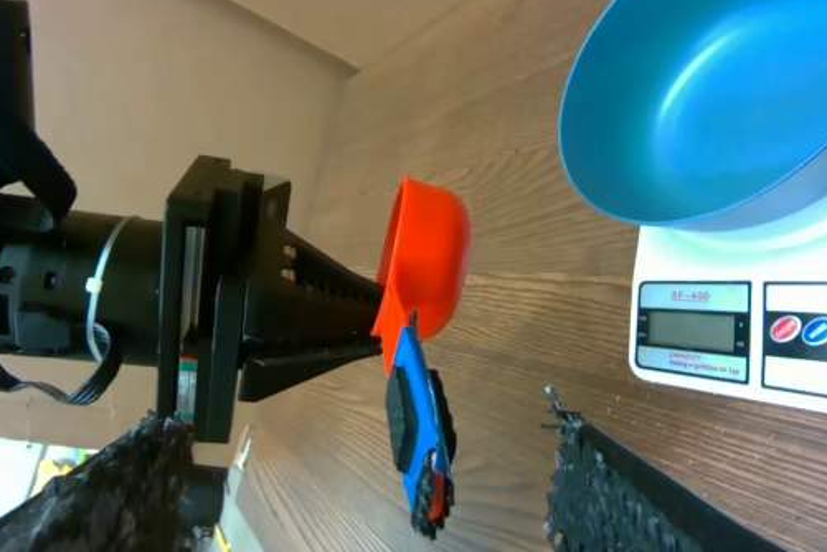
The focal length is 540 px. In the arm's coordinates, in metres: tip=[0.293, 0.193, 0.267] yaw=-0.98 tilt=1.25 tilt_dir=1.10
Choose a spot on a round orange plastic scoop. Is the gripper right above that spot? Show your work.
Round orange plastic scoop: at (428, 232)
Where the gripper would land: right of the image
Offset right in the image ≈ -0.044 m
Offset up in the image ≈ 0.089 m
Image right, in the arm's axes = (cos(yaw), sin(yaw)) = (cos(-0.98), sin(-0.98)) = (0.557, -0.830)
Image up, in the arm's axes = (-sin(yaw), cos(yaw)) = (0.830, 0.557)
Move = offset right × image right + offset up × image up = -0.044 × (0.557, -0.830) + 0.089 × (0.830, 0.557) = (0.049, 0.086) m
New position = tip + move = (0.293, 0.193) + (0.049, 0.086) = (0.342, 0.279) m
Distance to move = √(0.049² + 0.086²) = 0.099 m
Lined up (within 0.02 m)? 0.099 ≥ 0.02, so no
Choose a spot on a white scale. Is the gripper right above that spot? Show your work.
White scale: at (773, 303)
Where the gripper would land: right of the image
Offset right in the image ≈ -0.011 m
Offset up in the image ≈ 0.104 m
Image right, in the arm's axes = (cos(yaw), sin(yaw)) = (cos(-0.98), sin(-0.98)) = (0.557, -0.830)
Image up, in the arm's axes = (-sin(yaw), cos(yaw)) = (0.830, 0.557)
Move = offset right × image right + offset up × image up = -0.011 × (0.557, -0.830) + 0.104 × (0.830, 0.557) = (0.080, 0.067) m
New position = tip + move = (0.293, 0.193) + (0.080, 0.067) = (0.373, 0.260) m
Distance to move = √(0.080² + 0.067²) = 0.104 m
Lined up (within 0.02 m)? 0.104 ≥ 0.02, so no
